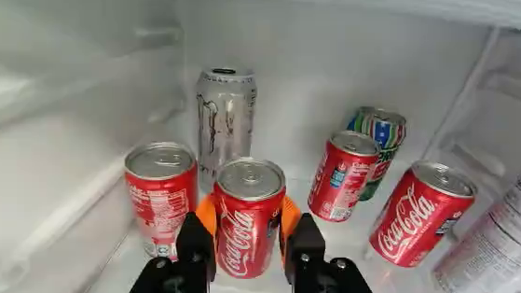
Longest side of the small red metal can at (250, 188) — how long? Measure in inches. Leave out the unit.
3.2
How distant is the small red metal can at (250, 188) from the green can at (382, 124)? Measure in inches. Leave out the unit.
8.3
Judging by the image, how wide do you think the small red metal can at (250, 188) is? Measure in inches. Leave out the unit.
1.5
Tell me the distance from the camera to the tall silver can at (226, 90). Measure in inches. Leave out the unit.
8.5
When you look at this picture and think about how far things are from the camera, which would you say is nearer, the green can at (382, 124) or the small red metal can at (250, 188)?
small red metal can
